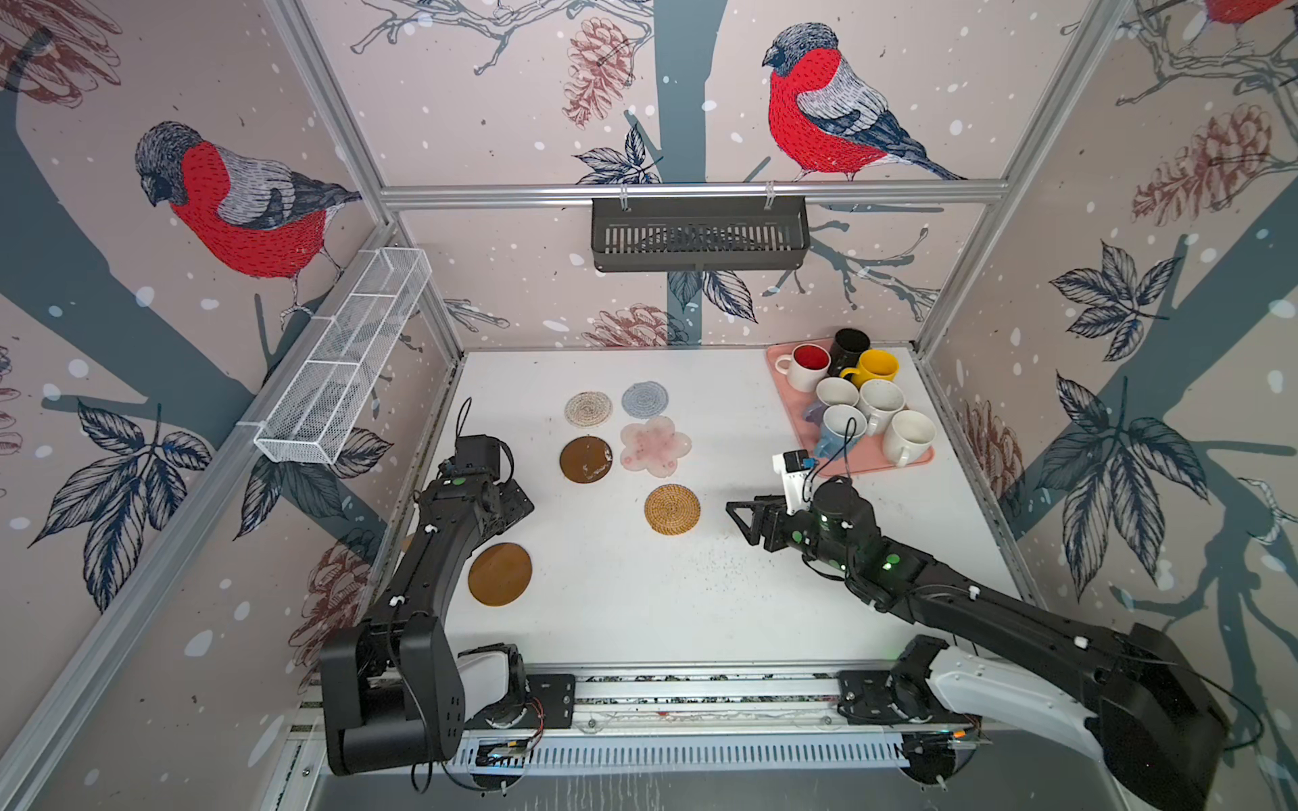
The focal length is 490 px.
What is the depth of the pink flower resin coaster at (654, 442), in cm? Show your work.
Edge pixels: (620, 433), (687, 450)
Actual span ≈ 14.8 cm
Span in the image = sqrt((687 - 620)^2 + (450 - 433)^2) = 69 px
Distance = focal length * actual span / span in the image = 490 * 14.8 / 69 = 105.1 cm
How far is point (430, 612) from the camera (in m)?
0.443
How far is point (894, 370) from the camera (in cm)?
106.9
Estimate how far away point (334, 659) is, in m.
0.403
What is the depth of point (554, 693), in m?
0.748
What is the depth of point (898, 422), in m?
0.969
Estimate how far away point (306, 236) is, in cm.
78.9
